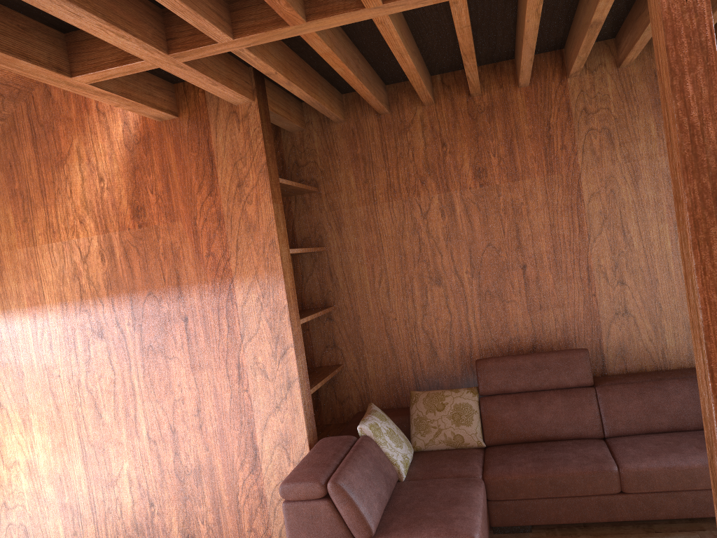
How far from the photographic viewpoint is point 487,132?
12.2 ft

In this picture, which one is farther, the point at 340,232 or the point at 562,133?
the point at 340,232

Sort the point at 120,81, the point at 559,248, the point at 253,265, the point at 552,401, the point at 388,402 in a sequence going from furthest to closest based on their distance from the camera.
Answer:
1. the point at 388,402
2. the point at 559,248
3. the point at 552,401
4. the point at 253,265
5. the point at 120,81

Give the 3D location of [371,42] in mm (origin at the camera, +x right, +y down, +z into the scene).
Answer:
(13, -1116, 3011)

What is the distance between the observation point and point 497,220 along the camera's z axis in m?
3.72

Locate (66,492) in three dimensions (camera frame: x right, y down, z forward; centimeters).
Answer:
(-169, 123, 348)

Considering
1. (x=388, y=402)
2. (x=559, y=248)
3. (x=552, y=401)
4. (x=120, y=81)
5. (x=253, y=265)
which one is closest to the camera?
(x=120, y=81)

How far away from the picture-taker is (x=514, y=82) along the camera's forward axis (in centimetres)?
366

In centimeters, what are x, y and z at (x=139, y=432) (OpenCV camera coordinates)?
(-124, 87, 336)

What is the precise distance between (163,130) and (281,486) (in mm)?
1890

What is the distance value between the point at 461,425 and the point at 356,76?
1.93 metres

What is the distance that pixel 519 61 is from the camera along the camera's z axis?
10.7 feet

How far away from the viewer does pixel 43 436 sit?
3.50 metres

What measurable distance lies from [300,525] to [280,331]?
96cm

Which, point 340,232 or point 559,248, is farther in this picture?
point 340,232

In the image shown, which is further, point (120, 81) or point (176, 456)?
point (176, 456)

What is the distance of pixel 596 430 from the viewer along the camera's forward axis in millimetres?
3297

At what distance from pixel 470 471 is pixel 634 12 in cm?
239

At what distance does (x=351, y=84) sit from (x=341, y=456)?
1788 mm

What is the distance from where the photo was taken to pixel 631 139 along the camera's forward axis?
3.54 metres

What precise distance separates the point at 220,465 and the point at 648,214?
2.75 metres

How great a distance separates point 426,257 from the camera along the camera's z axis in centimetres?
382

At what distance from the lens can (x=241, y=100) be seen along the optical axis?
3067 mm
